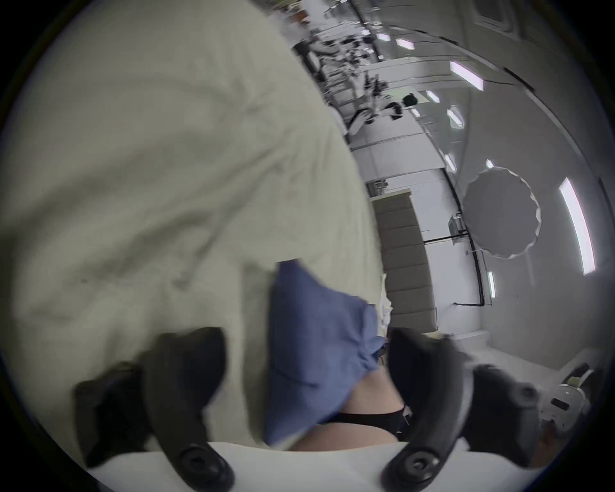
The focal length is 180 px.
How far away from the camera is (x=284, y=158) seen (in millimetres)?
234

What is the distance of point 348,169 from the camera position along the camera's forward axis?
732 mm

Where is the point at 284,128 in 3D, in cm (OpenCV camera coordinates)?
(-3.7, -19.2, 25.4)

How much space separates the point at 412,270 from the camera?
1153mm

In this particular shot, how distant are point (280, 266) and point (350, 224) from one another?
379 millimetres

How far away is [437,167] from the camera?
2.351 meters

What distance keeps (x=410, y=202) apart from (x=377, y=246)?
57.4 centimetres

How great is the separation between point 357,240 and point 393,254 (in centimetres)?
85.6

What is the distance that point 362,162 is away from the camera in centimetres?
318.1

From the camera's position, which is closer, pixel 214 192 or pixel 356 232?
pixel 214 192

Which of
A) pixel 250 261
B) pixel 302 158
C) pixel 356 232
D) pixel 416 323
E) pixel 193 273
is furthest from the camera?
pixel 416 323

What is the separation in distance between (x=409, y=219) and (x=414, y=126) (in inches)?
124.40

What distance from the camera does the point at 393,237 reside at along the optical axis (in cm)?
130.7

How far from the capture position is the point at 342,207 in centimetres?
47.4

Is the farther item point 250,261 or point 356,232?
point 356,232

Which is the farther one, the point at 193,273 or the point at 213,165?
the point at 213,165

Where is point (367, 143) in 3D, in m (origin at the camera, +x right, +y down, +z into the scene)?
(1.245, -2.144, 3.279)

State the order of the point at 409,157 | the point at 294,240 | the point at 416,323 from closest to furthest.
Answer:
the point at 294,240 → the point at 416,323 → the point at 409,157

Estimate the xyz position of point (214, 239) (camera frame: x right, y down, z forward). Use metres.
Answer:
(-0.067, -0.005, 0.119)

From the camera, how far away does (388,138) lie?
10.074 ft

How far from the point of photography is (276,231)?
18.9cm

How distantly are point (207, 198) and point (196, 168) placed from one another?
2.4 cm

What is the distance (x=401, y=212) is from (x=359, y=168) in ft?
7.201
